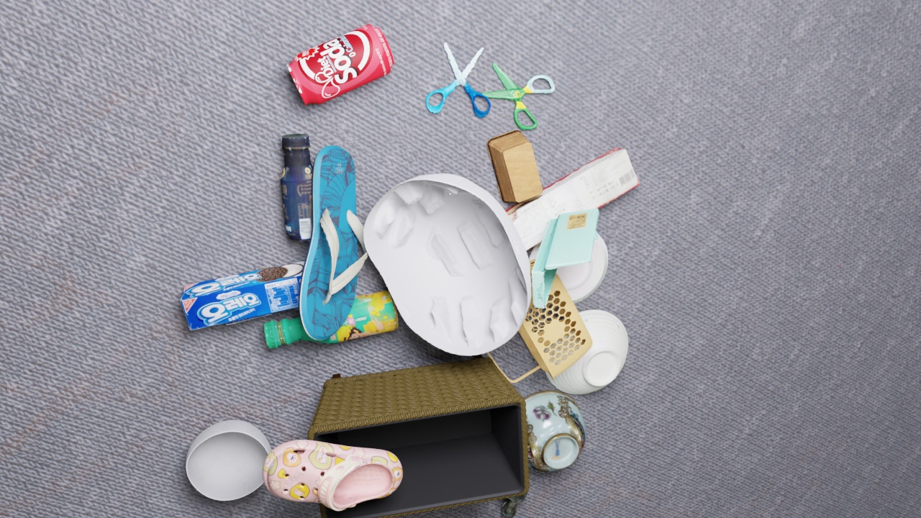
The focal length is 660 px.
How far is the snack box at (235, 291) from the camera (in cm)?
103.4
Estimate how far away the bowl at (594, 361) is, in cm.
123.1
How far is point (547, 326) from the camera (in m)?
1.071
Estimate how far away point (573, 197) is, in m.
1.109
